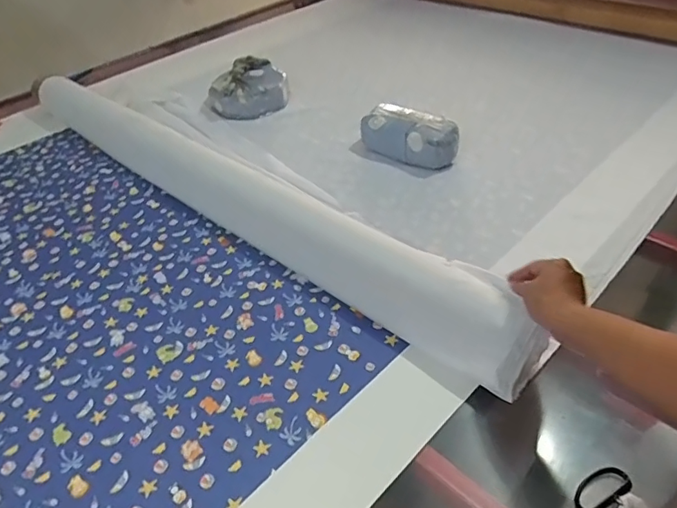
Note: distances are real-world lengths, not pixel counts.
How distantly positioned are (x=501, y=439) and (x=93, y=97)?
4.528 ft

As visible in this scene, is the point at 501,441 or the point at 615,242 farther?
the point at 615,242

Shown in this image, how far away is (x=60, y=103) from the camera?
1.499m

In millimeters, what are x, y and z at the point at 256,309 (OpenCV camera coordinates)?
(-147, 99, 890)

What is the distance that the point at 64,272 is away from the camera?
1.008m

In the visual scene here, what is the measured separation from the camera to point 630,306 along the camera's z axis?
4.546ft

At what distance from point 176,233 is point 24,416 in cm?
45.6

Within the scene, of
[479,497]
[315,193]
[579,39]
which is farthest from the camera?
[579,39]

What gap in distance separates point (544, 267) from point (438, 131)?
0.600 meters

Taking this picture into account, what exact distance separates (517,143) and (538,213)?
293mm

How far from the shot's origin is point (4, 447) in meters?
0.711

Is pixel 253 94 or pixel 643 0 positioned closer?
pixel 253 94

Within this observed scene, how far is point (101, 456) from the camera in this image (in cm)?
69.0

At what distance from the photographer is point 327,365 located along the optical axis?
0.782m

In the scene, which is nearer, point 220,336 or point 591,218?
point 220,336

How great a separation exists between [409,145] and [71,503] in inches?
36.74

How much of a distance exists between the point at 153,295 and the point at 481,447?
640 millimetres

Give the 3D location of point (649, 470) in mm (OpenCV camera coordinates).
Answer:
(478, 333, 764)

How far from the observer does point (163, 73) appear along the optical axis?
2.036 metres

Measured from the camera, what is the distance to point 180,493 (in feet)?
2.118

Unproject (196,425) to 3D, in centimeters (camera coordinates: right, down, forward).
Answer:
(-20.7, 24.9, 72.2)

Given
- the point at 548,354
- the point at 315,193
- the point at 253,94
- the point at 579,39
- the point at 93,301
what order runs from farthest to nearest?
the point at 579,39 > the point at 253,94 > the point at 315,193 > the point at 93,301 > the point at 548,354

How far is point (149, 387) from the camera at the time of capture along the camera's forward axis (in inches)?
30.61
